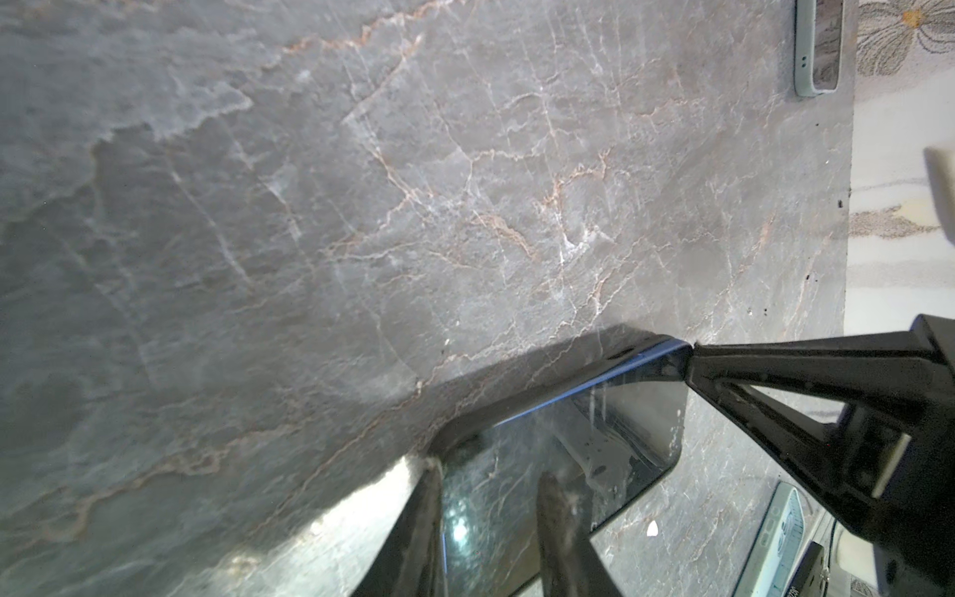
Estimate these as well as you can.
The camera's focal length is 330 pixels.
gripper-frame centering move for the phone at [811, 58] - right by 25 cm / up by 12 cm
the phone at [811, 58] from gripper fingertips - 36 cm
